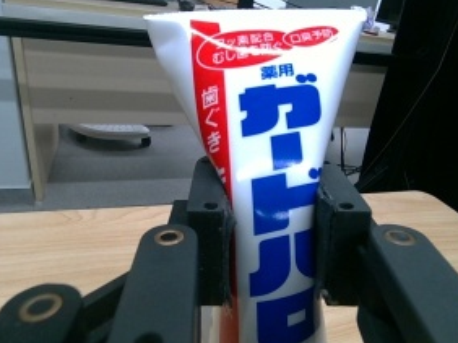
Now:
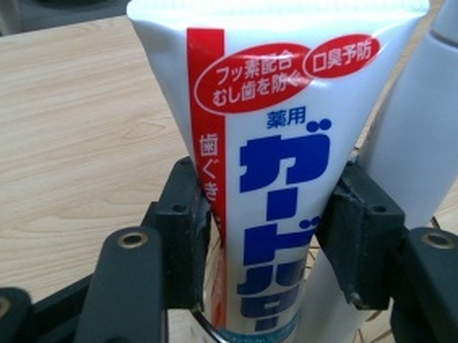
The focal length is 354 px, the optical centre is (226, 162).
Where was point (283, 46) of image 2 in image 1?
moved
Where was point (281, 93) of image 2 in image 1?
moved
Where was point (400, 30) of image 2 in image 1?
moved
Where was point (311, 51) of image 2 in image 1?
moved
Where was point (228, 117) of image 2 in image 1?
moved
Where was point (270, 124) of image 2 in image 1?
moved
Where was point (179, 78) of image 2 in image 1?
moved
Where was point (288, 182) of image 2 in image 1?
moved
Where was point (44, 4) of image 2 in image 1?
[81, 144]
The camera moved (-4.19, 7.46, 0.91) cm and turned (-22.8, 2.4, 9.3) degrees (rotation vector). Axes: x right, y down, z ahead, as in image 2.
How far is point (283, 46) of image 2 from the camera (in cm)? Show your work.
In image 1: it moved, so can't triangulate
Estimated depth ≈ 6.0 cm
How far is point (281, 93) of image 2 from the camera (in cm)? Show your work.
In image 1: it moved, so can't triangulate
Estimated depth ≈ 6.4 cm
